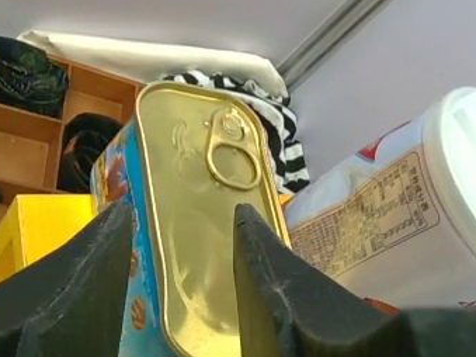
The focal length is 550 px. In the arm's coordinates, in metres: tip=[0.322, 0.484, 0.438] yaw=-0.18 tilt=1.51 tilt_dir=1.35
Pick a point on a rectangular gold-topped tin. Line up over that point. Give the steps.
Rectangular gold-topped tin: pixel (188, 159)
Spot straight below the gripper: (146, 246)
Error right in the image ≈ 0.013 m
Error up in the image ≈ 0.036 m
Image right, in the arm's axes = (cos(yaw), sin(yaw)) = (cos(-0.18), sin(-0.18)) = (0.984, -0.179)
Image up, in the arm's axes = (-sin(yaw), cos(yaw)) = (0.179, 0.984)
Move = error right · image right + error up · image up = 0.013 · (0.984, -0.179) + 0.036 · (0.179, 0.984) = (0.019, 0.033) m
New position = tip + move = (0.322, 0.484) + (0.019, 0.033) = (0.341, 0.517) m
Length of the move = √(0.019² + 0.033²) = 0.038 m
Lined up already (within 0.02 m)? 0.038 ≥ 0.02, so no
